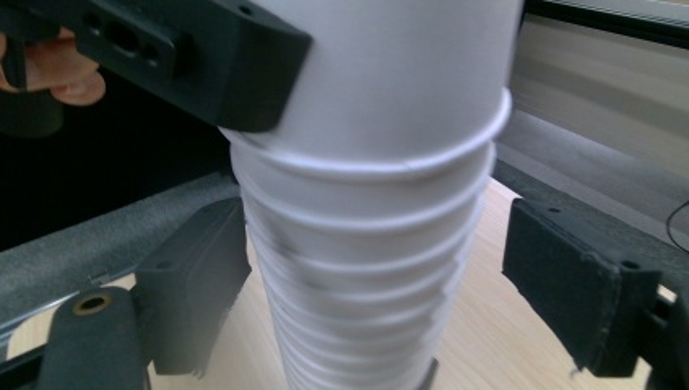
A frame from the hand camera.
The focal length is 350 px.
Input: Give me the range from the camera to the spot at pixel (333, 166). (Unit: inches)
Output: 3 inches.
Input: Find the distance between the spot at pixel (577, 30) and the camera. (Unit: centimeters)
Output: 117 centimeters.
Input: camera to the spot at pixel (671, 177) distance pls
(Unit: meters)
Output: 1.44 meters.
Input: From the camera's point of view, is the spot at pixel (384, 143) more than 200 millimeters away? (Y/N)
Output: N.
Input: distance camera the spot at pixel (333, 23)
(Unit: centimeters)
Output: 7 centimeters.
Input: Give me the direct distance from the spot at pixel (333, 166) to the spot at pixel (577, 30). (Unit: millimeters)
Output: 1446 millimeters.
